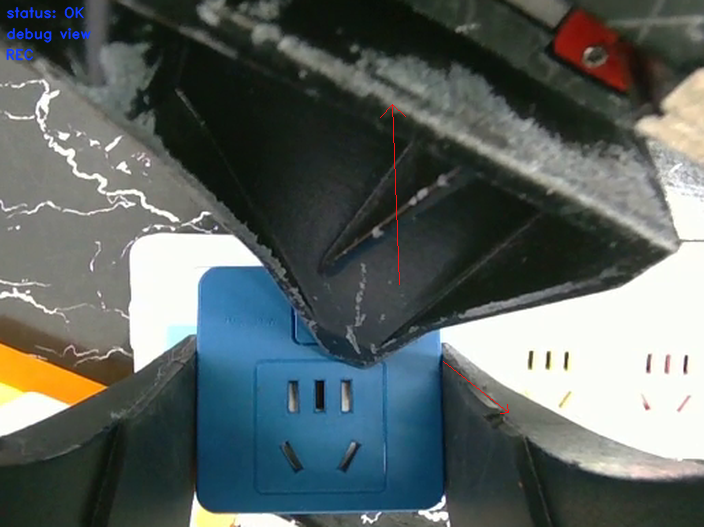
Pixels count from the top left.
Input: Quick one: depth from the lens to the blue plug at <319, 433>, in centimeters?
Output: around 12.1cm
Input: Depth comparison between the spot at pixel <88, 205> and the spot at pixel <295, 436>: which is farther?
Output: the spot at pixel <88, 205>
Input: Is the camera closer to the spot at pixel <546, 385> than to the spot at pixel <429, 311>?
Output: no
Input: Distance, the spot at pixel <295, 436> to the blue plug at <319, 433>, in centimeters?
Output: around 0.5cm
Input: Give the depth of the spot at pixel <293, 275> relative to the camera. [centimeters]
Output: around 9.9cm
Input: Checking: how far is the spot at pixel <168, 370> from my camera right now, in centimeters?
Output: around 11.3cm
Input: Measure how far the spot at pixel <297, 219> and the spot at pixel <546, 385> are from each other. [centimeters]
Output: around 14.4cm
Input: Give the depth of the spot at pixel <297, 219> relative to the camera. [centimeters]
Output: around 8.7cm
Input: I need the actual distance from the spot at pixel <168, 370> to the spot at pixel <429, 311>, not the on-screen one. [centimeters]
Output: around 5.8cm
